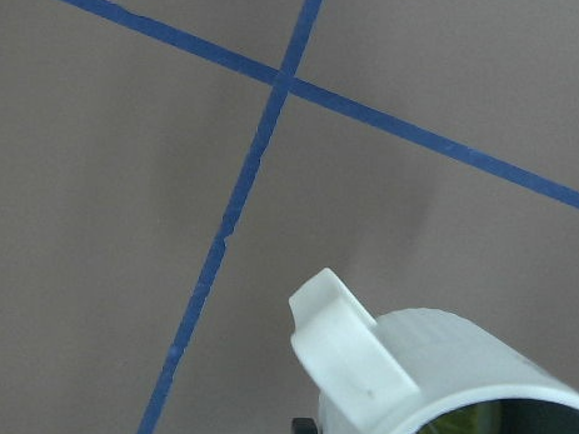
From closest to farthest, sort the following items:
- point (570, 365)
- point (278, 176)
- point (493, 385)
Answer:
point (493, 385)
point (278, 176)
point (570, 365)

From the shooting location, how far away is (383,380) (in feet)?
0.55

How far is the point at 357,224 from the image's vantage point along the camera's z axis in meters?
0.36

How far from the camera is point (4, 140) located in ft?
1.13

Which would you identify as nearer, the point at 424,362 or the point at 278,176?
the point at 424,362

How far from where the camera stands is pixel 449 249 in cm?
36.8

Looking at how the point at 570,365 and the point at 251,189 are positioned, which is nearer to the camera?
the point at 251,189

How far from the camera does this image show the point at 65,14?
33.0 cm

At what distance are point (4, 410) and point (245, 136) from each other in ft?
0.78

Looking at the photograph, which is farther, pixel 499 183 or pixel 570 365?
pixel 570 365

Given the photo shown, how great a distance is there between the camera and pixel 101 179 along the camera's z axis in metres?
0.35

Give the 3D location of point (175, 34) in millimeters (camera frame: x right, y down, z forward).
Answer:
(-66, -106, 335)

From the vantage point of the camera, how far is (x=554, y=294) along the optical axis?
0.38 meters

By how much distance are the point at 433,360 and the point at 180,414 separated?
0.810 ft

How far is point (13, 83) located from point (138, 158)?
8.2 centimetres

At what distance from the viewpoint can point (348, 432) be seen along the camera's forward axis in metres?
0.18

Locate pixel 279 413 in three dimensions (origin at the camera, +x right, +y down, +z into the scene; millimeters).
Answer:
(-7, 129, 388)

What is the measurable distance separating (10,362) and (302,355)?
273 millimetres

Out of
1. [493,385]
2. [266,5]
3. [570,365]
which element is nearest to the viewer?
[493,385]

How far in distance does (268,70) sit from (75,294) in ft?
0.60

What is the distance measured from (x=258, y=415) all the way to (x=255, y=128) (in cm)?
18.9

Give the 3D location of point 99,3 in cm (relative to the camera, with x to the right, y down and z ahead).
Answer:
(-10.8, -12.2, 32.9)

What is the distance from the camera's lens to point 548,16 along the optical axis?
13.35 inches
